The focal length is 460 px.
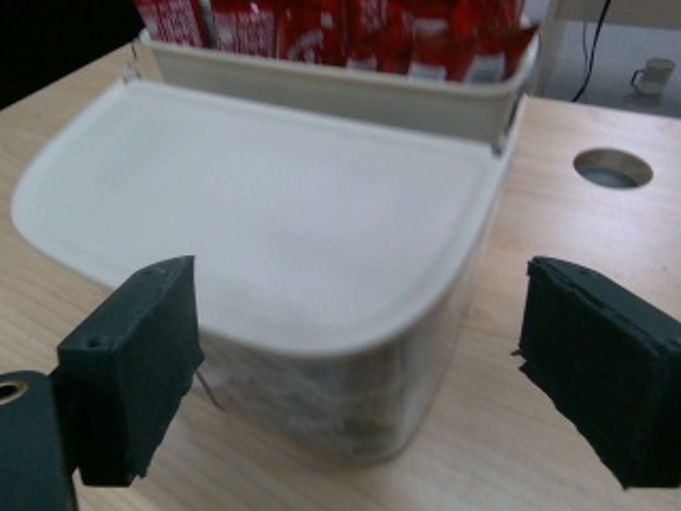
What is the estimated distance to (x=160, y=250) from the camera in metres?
0.152

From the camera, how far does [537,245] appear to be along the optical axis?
0.282m

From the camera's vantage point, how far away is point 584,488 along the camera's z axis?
7.41 inches

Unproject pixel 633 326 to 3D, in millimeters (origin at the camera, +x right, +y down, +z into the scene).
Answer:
(44, 11, 71)

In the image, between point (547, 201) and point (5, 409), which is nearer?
point (5, 409)

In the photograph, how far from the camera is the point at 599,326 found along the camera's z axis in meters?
0.076

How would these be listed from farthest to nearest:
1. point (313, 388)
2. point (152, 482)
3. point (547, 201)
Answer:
point (547, 201) → point (152, 482) → point (313, 388)

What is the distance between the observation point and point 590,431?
0.079 meters

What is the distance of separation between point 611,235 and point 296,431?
0.724 feet

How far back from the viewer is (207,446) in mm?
208

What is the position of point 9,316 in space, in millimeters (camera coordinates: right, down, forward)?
(-200, 37, 270)

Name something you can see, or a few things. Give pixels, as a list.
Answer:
- white lidded container (277, 245)

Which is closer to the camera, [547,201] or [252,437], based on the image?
[252,437]

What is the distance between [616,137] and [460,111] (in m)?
0.276

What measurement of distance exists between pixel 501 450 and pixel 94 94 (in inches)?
19.23

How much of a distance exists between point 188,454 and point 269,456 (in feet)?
0.122

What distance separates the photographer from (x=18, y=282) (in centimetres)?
28.9

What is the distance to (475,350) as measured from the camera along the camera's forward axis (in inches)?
9.26
